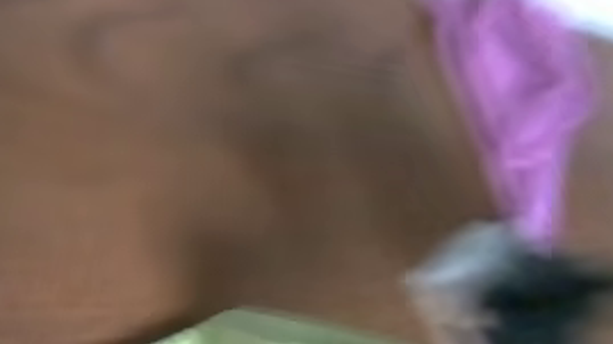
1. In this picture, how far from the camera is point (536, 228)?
In this image, the depth of point (536, 228) is roughly 64.1 centimeters.
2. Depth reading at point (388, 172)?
Point (388, 172) appears at a camera distance of 55.4 centimeters.
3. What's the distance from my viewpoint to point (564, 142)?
From where the picture was taken, point (564, 142) is about 73.2 centimeters away.
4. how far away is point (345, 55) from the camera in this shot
Point (345, 55) lies at roughly 56.3 centimeters from the camera.
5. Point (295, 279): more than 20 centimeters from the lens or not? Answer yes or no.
yes
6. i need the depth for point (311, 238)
The range from the camera to point (311, 238) is 48.4 centimeters.
